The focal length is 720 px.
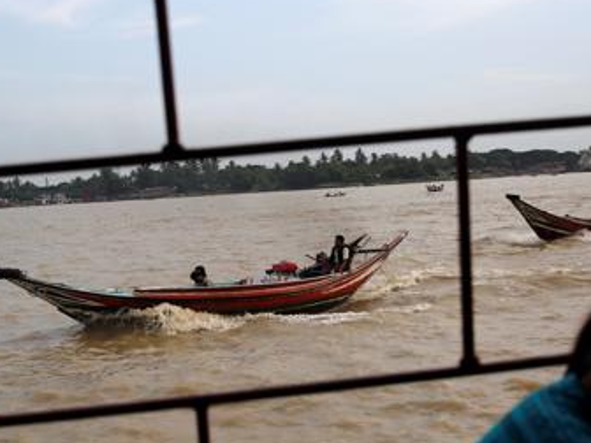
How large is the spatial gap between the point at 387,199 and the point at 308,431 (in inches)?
2563

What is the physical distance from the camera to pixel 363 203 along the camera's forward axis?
63964mm

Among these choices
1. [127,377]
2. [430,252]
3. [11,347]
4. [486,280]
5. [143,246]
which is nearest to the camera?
[127,377]

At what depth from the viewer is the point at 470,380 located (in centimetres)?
926

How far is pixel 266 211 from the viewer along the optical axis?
5559 cm

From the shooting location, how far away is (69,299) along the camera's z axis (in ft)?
40.3

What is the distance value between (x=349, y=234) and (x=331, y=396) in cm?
2163

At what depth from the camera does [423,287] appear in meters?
17.9

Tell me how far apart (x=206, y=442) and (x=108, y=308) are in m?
11.7

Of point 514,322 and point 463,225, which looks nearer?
point 463,225

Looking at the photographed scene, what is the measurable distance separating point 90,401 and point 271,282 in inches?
151

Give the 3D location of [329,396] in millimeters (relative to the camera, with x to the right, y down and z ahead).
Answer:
(427, 2196, 9016)

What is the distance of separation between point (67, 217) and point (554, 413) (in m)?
74.8

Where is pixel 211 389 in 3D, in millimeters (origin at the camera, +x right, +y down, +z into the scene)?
(-1209, 2428, 10322)

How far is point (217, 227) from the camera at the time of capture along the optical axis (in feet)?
137

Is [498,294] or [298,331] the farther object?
[498,294]

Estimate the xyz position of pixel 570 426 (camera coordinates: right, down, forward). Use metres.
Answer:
(0.31, 0.23, 0.83)

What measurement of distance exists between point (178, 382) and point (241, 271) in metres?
11.1

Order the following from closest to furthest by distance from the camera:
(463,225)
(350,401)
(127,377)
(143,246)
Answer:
(463,225) → (350,401) → (127,377) → (143,246)

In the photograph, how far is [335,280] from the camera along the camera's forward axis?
13.3 metres

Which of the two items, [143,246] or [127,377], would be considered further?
[143,246]

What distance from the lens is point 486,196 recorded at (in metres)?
64.9

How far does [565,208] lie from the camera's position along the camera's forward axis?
39891 millimetres
